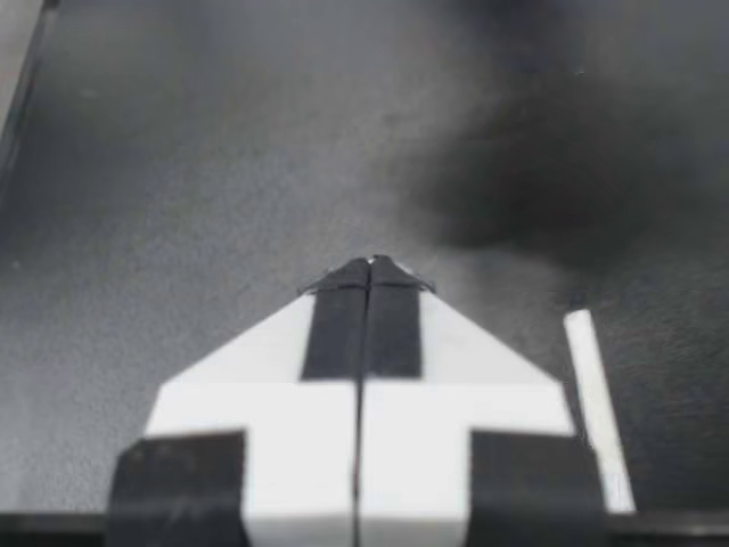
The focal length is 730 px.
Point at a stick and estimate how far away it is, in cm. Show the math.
Pixel: (596, 403)
Edge pixels: (583, 416), (613, 409)
Size in pixels = √((613 − 583)² + (416 − 409)²) = 31 px
Physical size ≈ 1.2 cm
Distance = focal length × physical size / size in pixels = 730 × 1.2 / 31 = 28.3 cm
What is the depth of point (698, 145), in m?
0.332
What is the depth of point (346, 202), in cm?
36.8
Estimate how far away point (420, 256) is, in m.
0.340
